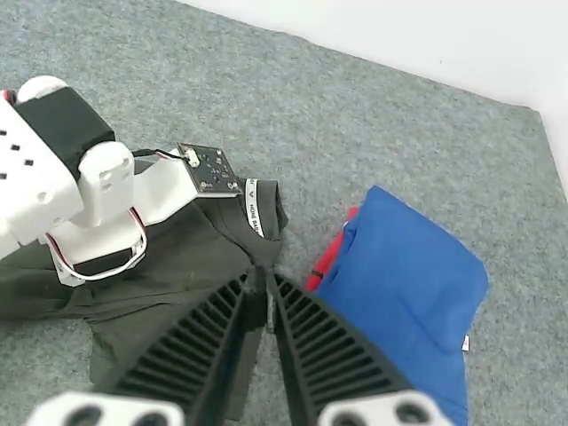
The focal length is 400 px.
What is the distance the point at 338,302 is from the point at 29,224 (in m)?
0.228

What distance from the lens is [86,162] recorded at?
16.4cm

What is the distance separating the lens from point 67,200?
0.163 m

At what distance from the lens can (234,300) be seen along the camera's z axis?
0.115m

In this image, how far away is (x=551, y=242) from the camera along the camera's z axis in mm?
491

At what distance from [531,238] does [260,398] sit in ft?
1.226

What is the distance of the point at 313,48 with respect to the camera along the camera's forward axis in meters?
0.516

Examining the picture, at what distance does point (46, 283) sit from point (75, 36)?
0.261m

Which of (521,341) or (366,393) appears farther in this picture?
(521,341)

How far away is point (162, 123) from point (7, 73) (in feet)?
0.474

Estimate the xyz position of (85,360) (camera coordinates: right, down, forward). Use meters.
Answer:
(-0.148, 0.106, 0.288)

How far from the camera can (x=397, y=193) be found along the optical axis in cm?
45.0

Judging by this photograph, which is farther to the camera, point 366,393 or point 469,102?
point 469,102

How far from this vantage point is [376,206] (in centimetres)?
37.0

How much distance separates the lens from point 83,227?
0.200 meters

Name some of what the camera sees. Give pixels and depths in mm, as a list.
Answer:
- olive shirt (177, 266): 339 mm

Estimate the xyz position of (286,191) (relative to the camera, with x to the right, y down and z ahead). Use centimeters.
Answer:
(-0.6, -2.3, 40.5)

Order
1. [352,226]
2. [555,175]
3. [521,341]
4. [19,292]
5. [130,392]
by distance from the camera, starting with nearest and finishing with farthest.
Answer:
[130,392]
[19,292]
[352,226]
[521,341]
[555,175]
